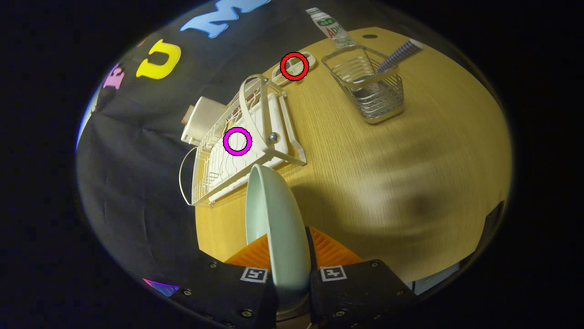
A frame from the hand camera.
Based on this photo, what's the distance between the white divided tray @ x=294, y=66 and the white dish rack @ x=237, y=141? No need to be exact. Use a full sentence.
The white divided tray @ x=294, y=66 and the white dish rack @ x=237, y=141 are 308 millimetres apart.

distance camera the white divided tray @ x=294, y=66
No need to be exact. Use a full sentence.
The depth of the white divided tray @ x=294, y=66 is 341 millimetres.

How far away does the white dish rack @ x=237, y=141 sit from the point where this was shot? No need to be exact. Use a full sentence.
From the viewpoint of this photo, the white dish rack @ x=237, y=141 is 397 millimetres away.

